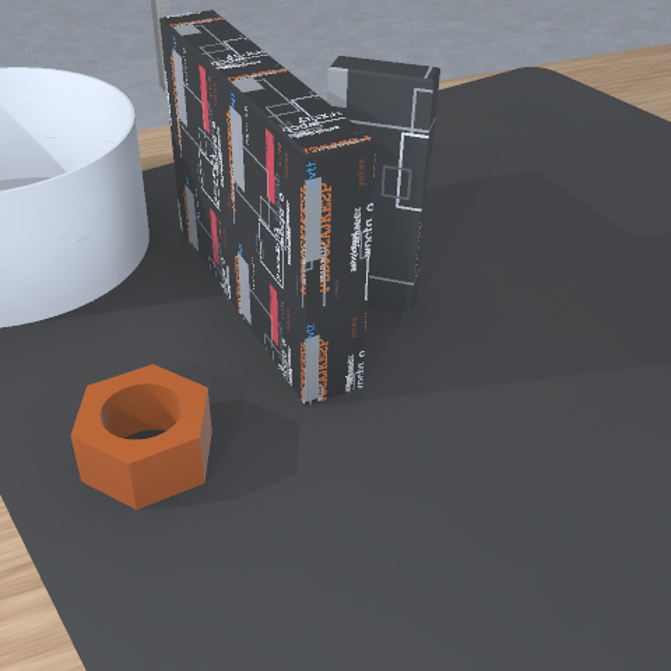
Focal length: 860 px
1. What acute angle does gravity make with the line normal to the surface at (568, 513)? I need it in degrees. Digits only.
0
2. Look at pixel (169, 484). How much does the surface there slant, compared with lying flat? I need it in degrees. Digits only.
90
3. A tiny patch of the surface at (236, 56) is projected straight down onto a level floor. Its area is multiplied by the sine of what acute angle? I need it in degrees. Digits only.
90
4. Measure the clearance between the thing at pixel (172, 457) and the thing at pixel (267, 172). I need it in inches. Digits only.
1.3
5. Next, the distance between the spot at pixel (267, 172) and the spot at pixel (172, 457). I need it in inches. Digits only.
3.6
